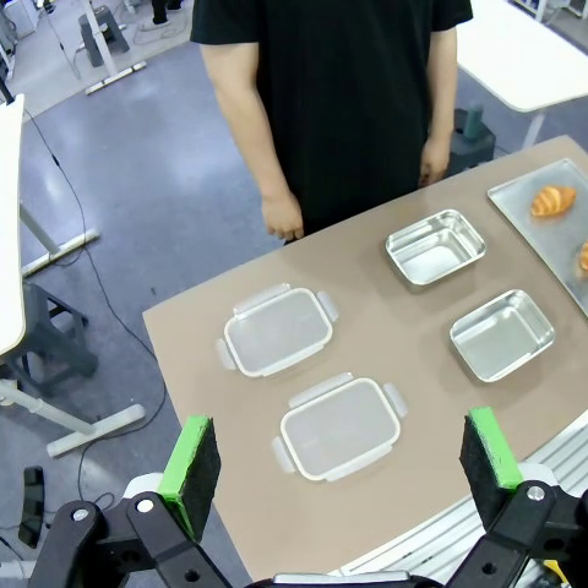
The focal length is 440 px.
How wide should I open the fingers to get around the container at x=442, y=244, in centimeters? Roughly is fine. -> about 12 cm
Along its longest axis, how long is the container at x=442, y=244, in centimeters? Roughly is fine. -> about 18 cm
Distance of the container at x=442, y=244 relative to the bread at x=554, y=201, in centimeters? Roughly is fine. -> about 29 cm
